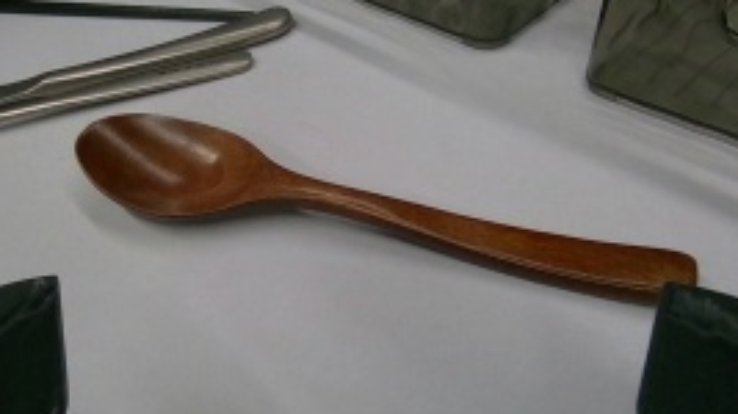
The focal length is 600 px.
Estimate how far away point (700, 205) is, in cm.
16.0
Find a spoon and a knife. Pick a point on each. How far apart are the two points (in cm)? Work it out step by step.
Spoon: pixel (178, 169), depth ≈ 18.8 cm
Knife: pixel (266, 23), depth ≈ 24.9 cm
Offset across the image ≈ 7.4 cm
Depth offset = 24.9 − 18.8 = 6.1 cm
Distance = √(offset across the image² + depth offset²) = √(7.4² + 6.1²) = 9.6 cm
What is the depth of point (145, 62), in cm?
24.7
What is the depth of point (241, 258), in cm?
17.4
